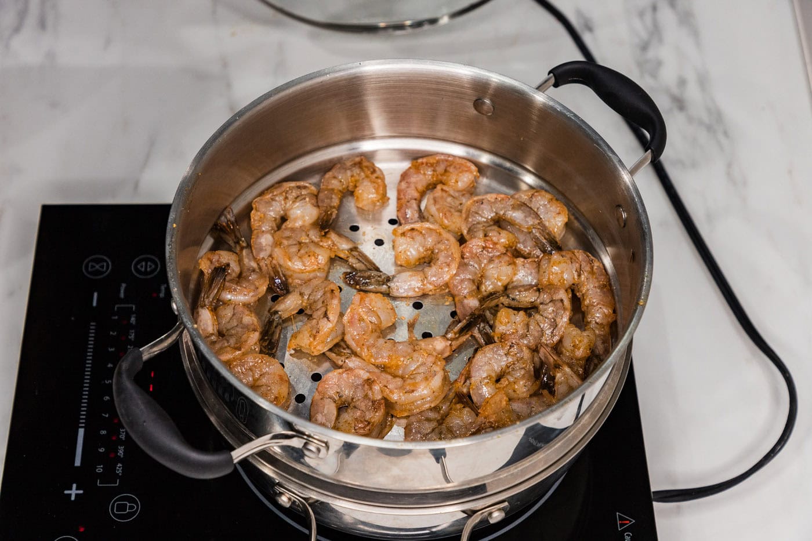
Seen from the camera, the second black pot handle at [166, 429] lies at a depth of 23.6 inches.
By my estimate, the spot at pixel [677, 427] is 30.4 inches from the camera.
The segment joining the spot at pixel [73, 191] and the second black pot handle at [166, 429] has a length of 11.9 inches.
The image puts the spot at pixel [479, 384] at a depth of 27.4 inches.
